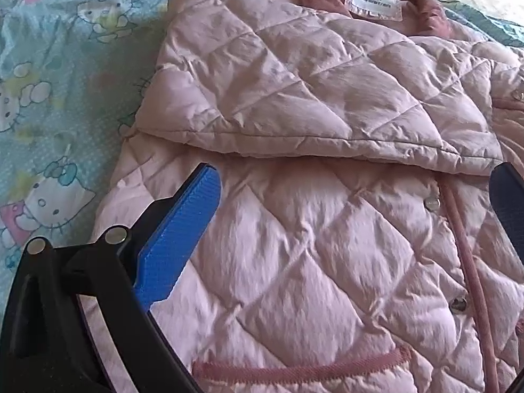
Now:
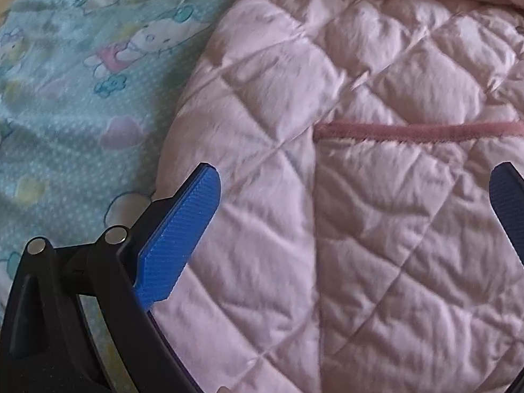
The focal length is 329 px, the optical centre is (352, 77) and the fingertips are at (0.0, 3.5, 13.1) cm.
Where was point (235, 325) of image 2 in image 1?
out of view
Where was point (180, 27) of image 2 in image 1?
[66, 193]
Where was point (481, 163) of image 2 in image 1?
out of view
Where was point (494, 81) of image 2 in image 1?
[378, 303]
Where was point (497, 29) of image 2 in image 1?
[399, 218]
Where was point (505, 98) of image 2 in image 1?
[384, 325]
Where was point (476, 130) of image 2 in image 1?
[343, 371]
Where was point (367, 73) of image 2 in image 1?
[239, 306]
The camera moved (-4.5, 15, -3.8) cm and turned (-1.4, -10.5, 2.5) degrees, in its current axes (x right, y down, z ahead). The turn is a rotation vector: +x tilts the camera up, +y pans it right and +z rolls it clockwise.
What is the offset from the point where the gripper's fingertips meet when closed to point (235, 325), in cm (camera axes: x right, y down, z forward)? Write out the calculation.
Match in image 1: out of view, so can't triangulate
Depth ≈ 10.5 cm
Right of the camera ≈ -5.1 cm
Down from the camera ≈ 10.7 cm
Offset = (right, down, depth) - fingertips = (-5.1, 10.7, 10.5) - (0.0, 3.5, 13.1) = (-5.1, 7.2, -2.6) cm
If I closed now, would that point be between the fingertips? no
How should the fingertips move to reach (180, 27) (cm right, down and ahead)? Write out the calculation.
Match in image 1: (66, 193)
Lens distortion: too large to triangulate
Depth ≈ 26.6 cm
Right of the camera ≈ -15.6 cm
Down from the camera ≈ -4.5 cm
Offset = (right, down, depth) - fingertips = (-15.6, -4.5, 26.6) - (0.0, 3.5, 13.1) = (-15.6, -8.0, 13.5) cm
If I closed now, would that point be between the fingertips? no
